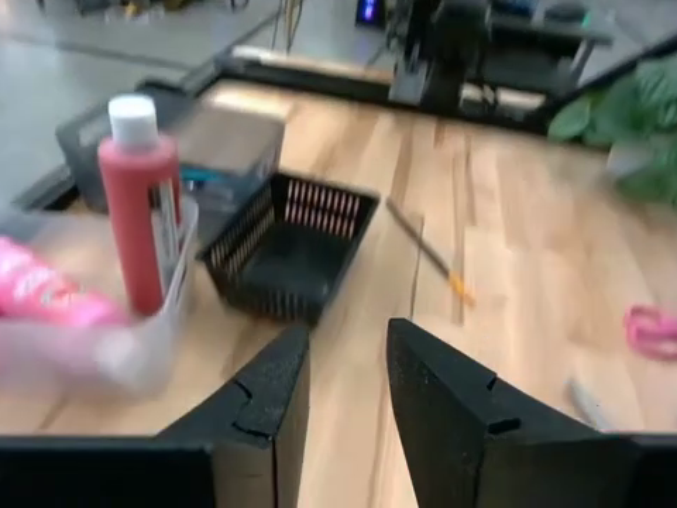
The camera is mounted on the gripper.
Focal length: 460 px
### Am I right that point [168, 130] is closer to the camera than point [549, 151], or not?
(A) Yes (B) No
(A) Yes

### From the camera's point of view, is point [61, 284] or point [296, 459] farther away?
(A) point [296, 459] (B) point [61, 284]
(B) point [61, 284]

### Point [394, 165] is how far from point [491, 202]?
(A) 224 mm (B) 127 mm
(B) 127 mm

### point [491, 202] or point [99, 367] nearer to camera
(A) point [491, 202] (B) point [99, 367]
(B) point [99, 367]

